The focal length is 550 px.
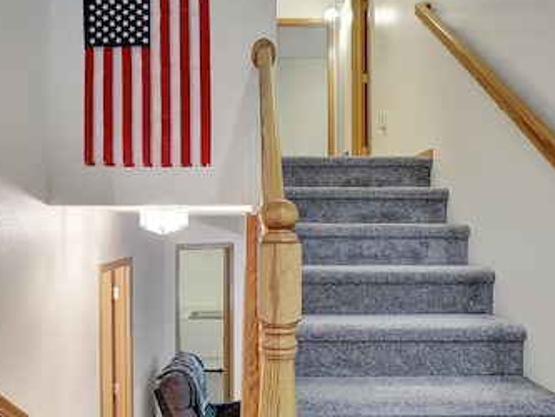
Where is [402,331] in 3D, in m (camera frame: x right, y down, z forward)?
(0.45, 0.44, 2.00)

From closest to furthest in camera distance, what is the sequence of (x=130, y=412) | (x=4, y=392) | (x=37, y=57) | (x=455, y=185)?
(x=4, y=392), (x=37, y=57), (x=455, y=185), (x=130, y=412)

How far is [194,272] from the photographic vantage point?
8.16 meters

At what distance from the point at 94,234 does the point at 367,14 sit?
11.4 ft

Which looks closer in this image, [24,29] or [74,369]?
[24,29]

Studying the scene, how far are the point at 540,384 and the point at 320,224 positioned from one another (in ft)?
3.72

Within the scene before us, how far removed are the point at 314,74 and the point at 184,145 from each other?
5659 mm

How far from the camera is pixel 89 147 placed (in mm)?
2515

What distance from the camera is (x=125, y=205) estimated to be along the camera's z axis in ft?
8.48

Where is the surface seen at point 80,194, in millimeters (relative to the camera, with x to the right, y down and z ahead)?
(-925, -65, 2521)

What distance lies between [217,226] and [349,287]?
156 inches

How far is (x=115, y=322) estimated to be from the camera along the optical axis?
4222 millimetres

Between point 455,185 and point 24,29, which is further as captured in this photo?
point 455,185

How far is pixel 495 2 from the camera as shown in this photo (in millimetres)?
2387

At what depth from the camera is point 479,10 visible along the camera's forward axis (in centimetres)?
256

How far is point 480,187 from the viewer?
2.50 m

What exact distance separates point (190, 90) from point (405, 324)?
1410 mm

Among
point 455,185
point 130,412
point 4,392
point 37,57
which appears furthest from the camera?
point 130,412

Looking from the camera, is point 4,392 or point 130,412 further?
point 130,412

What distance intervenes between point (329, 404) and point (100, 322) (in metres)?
2.50

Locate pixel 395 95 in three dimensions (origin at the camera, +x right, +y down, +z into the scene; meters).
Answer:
(0.85, -0.81, 4.07)

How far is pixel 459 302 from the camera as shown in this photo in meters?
2.32

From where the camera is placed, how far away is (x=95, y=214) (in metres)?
3.33
